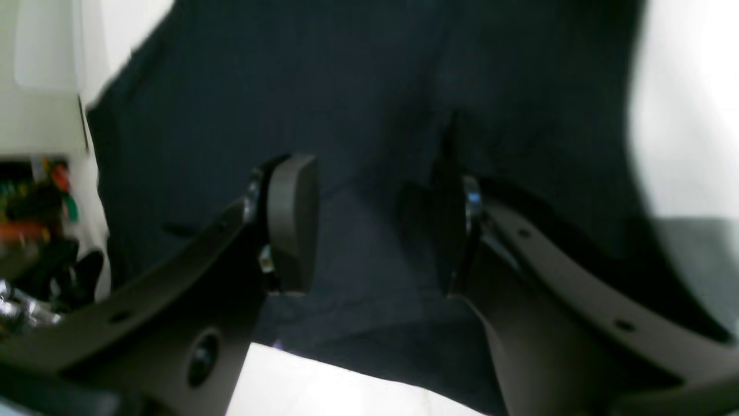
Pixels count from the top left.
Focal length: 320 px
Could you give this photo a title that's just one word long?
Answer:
Gripper
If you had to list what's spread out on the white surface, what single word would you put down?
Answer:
Fabric
Looking from the camera, how much further away is point <403, 286> than point <733, 279>?
Answer:
About 72 mm.
For this image, determine the depth of the cloth at pixel <288, 86>.
Answer:
About 216 mm.
Tell me the distance between the camera and point <402, 37>.
Answer:
About 163 mm.
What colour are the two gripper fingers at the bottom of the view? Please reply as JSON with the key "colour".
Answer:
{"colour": "black"}
how far away is point <212, 136> from the camera in this shot
Answer:
About 277 mm.
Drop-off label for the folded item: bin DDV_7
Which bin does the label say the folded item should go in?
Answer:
Bin DDV_7
